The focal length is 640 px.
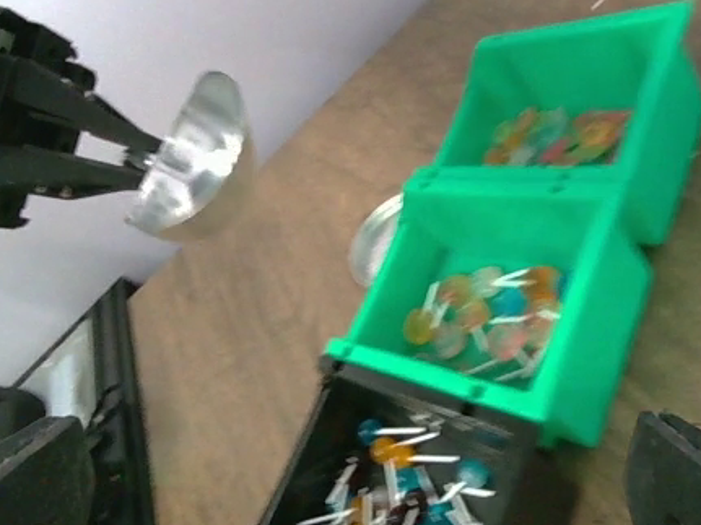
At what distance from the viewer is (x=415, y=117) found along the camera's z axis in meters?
0.576

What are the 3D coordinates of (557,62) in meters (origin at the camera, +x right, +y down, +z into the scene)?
(0.136, -0.132, 0.411)

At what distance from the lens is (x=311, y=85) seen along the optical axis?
0.745 metres

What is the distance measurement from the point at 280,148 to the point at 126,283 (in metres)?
0.265

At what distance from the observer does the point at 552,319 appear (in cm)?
36.8

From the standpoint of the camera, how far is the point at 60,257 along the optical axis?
0.758 m

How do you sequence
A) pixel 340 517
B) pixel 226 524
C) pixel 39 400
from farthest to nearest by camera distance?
pixel 39 400 > pixel 226 524 > pixel 340 517

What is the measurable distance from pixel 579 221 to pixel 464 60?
0.293m

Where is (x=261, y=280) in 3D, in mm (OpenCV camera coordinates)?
(-84, 16, 597)

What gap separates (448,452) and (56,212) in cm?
55.4

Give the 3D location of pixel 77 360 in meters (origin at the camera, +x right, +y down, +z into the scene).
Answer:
(-0.319, 0.113, 0.744)

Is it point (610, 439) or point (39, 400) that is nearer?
point (610, 439)

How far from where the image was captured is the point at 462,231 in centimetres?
41.4

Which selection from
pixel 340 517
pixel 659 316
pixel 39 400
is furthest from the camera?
pixel 39 400

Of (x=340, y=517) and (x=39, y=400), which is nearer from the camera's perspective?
(x=340, y=517)

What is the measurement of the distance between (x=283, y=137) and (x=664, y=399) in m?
0.555

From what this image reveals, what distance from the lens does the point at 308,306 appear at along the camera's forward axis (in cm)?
53.3

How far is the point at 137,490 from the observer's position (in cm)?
53.5

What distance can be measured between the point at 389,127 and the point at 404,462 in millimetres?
325

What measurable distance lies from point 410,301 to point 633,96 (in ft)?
0.646

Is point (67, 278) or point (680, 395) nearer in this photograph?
point (680, 395)

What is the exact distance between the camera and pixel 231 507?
468 mm

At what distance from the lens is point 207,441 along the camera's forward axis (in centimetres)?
52.4
